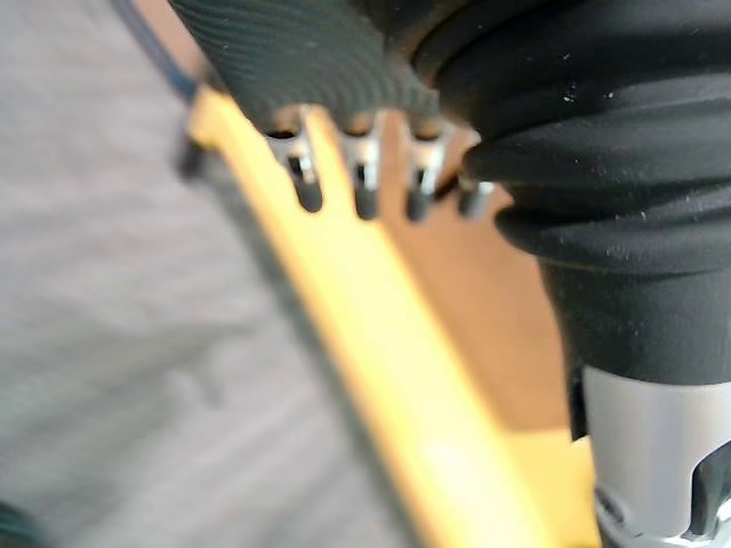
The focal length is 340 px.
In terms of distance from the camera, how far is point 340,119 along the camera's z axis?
109mm

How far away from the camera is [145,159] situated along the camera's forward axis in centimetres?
59.1

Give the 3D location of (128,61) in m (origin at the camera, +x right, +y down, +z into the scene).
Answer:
(-0.466, -0.421, 0.653)

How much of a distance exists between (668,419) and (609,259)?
4.0cm

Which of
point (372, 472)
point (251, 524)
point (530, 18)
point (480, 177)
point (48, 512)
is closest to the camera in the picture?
point (530, 18)

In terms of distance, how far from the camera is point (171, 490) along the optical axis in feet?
1.471

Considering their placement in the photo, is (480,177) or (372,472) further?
(372,472)

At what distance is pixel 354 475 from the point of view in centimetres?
60.7

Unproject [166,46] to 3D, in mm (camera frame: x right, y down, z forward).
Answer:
(-404, -460, 670)

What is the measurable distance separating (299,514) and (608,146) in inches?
24.64

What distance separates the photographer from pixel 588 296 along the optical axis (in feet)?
0.245

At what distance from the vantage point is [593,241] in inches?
2.52

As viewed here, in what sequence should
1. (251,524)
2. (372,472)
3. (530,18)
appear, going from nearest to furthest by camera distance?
(530,18), (251,524), (372,472)

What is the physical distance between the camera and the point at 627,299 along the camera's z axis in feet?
0.226

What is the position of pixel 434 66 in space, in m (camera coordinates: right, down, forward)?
(0.013, -0.046, 0.073)

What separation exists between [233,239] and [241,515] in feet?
1.426

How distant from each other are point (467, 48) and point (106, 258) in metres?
0.592

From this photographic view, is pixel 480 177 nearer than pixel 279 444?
Yes

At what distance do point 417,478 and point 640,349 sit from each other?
0.485m

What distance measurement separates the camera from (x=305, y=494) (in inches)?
21.45

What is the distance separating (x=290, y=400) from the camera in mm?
581

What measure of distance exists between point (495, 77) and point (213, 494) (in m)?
0.579

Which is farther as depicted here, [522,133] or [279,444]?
[279,444]
